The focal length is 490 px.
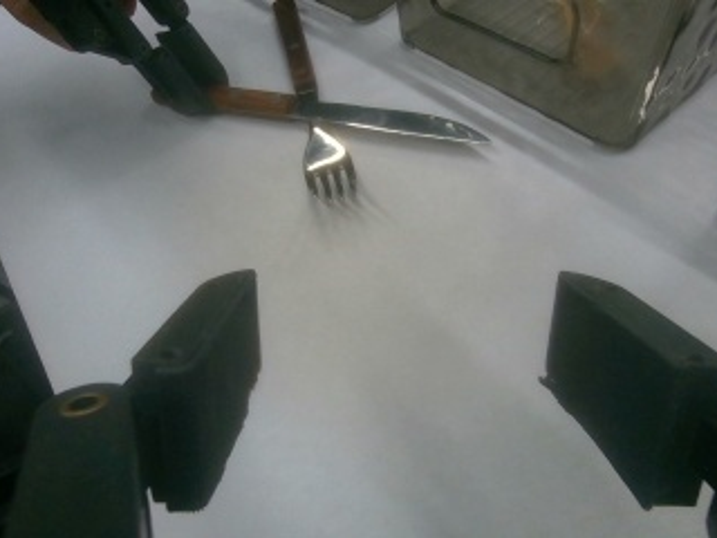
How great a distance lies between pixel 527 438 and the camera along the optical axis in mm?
158

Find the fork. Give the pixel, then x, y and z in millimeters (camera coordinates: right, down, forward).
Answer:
[328,164], at (-15, -51, 238)

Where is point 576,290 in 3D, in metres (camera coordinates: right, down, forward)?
(0.040, 0.004, 0.090)

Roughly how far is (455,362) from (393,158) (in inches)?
4.29

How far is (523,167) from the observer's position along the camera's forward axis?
221mm

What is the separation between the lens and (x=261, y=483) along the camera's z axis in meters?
0.165

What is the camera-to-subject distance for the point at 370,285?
20.1cm

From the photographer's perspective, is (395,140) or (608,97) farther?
(395,140)

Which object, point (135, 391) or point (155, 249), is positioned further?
point (155, 249)

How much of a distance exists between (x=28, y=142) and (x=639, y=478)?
13.83 inches

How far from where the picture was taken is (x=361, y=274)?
204 millimetres

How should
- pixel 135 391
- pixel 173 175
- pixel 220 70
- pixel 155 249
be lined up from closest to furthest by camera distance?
1. pixel 135 391
2. pixel 155 249
3. pixel 173 175
4. pixel 220 70

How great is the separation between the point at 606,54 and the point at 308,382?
0.169 m

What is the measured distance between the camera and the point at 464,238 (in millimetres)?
205

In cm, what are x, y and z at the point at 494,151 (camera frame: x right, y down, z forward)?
(6.4, -5.6, 23.0)

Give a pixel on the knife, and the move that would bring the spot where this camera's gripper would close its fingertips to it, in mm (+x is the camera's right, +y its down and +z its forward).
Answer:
[390,124], offset (7, -82, 136)

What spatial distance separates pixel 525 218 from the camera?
0.675 ft

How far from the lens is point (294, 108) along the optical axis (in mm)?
264

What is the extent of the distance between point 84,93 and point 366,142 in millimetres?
203
